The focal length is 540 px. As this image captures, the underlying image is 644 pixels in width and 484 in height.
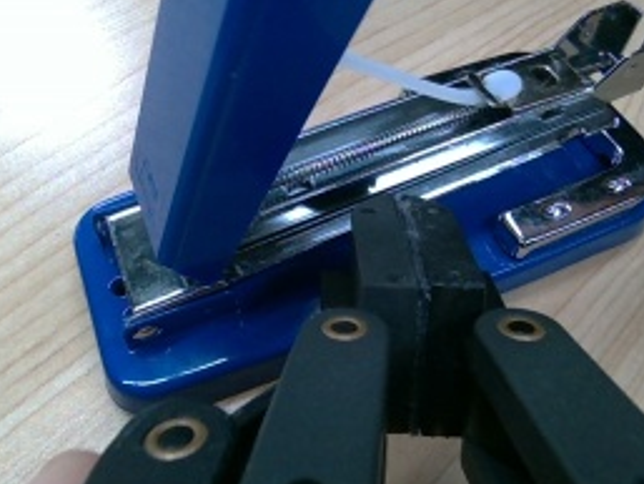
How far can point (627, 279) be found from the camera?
12.6 centimetres

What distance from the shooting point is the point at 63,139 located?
14.5cm

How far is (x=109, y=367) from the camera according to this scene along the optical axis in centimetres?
10.1

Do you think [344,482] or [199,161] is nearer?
[344,482]

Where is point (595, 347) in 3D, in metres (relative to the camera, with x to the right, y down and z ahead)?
(0.059, 0.023, 0.116)

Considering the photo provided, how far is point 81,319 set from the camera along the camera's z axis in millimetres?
116

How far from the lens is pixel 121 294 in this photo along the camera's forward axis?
111mm

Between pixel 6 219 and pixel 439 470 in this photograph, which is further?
pixel 6 219

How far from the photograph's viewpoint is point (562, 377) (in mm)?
60

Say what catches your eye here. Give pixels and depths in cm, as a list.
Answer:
- stapler [286,234]: 10.3 cm

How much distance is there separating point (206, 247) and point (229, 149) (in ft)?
0.075

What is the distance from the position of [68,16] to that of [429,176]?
5.33 inches

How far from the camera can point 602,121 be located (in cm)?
12.5

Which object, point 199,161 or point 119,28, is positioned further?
point 119,28

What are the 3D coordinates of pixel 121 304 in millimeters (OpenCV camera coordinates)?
(-39, 12, 107)

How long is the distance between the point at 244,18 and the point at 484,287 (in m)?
0.046

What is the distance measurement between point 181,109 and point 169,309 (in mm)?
41

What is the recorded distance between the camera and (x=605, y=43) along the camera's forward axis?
0.385 ft
